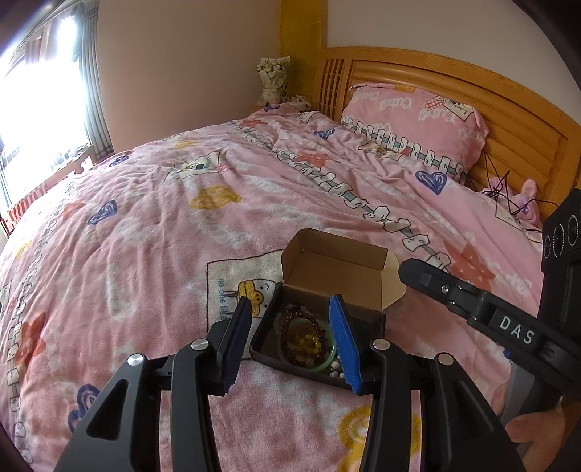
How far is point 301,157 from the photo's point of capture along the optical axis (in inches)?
27.50

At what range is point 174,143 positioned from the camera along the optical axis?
0.870m

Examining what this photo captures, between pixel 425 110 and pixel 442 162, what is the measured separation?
0.217 m

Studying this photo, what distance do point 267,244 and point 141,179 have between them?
0.571 m

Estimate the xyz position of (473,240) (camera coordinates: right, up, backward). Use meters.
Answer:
(0.452, 0.023, -0.409)

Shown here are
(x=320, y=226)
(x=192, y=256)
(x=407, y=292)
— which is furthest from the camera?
(x=320, y=226)

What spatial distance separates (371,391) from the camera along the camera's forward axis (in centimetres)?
6.3

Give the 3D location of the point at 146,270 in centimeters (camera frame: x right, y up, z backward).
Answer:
(-25.6, -3.7, -34.0)

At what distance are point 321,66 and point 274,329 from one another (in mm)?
1529

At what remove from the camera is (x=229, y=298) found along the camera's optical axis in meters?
0.314

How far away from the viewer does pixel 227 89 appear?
1.359 m

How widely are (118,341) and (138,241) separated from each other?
0.753 ft

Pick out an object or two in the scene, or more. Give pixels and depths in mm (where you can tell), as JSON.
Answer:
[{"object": "pink bedspread", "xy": [182, 236], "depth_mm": 412}, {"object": "pink pillow", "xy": [418, 116], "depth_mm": 642}, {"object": "green bangle", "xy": [325, 363]}, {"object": "wooden headboard", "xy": [508, 102]}, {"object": "small cardboard box", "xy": [336, 269], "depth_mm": 348}, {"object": "yellow bead bracelet", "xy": [309, 340]}]

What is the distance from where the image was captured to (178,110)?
4.296ft

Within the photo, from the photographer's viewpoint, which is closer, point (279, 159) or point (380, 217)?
point (380, 217)

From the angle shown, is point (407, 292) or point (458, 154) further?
point (458, 154)

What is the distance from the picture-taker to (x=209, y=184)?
0.562m

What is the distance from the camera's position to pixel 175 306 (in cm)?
29.3
